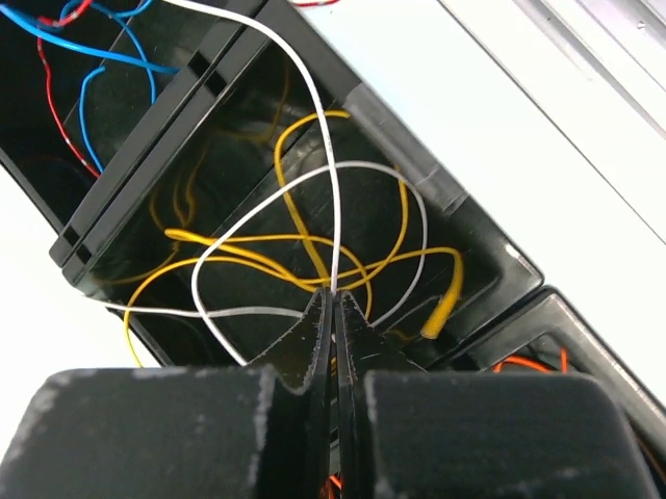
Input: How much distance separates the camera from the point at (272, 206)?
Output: about 22.2 cm
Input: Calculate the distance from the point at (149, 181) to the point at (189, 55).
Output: about 9.6 cm
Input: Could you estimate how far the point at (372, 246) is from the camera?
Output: about 20.6 cm
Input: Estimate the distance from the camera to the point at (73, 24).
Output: about 23.4 cm
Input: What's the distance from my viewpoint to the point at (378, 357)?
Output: about 8.6 cm
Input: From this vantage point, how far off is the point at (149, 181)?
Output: about 16.5 cm
